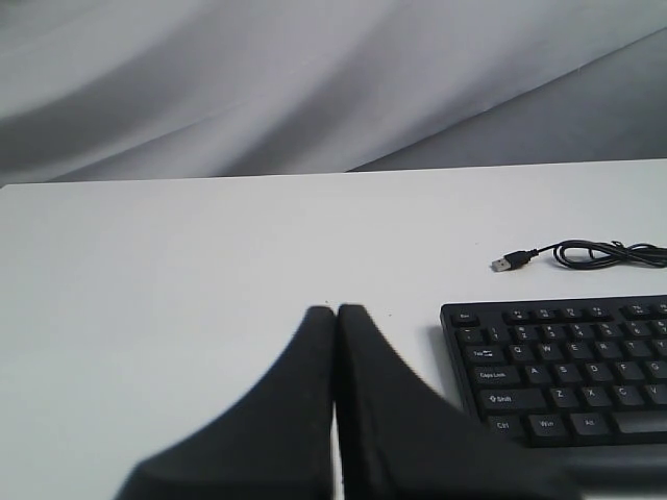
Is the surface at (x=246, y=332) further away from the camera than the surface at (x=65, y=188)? No.
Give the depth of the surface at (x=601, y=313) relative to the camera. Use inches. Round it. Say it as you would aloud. Fifteen inches.
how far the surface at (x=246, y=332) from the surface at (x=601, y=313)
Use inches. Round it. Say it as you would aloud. Eleven inches.
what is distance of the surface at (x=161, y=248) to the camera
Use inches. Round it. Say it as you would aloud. Nineteen inches.
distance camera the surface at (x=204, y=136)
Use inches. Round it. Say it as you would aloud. Thirty-one inches.
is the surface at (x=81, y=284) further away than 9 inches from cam Yes.
